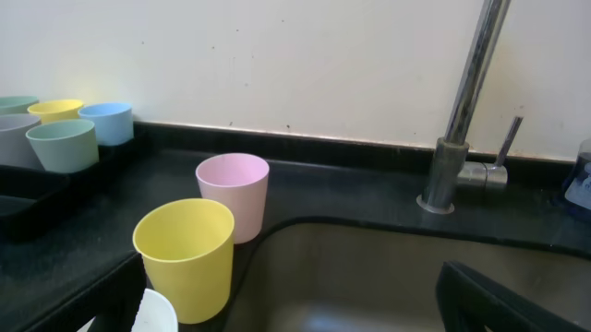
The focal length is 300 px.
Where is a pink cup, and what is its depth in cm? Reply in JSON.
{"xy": [233, 173], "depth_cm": 36.3}
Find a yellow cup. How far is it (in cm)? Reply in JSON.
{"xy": [183, 243], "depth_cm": 27.2}
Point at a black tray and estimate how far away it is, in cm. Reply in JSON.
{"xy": [28, 184], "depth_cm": 39.0}
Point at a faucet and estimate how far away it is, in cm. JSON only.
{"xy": [452, 171], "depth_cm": 37.5}
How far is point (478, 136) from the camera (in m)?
0.466
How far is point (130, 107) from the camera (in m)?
0.493
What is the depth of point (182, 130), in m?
0.521
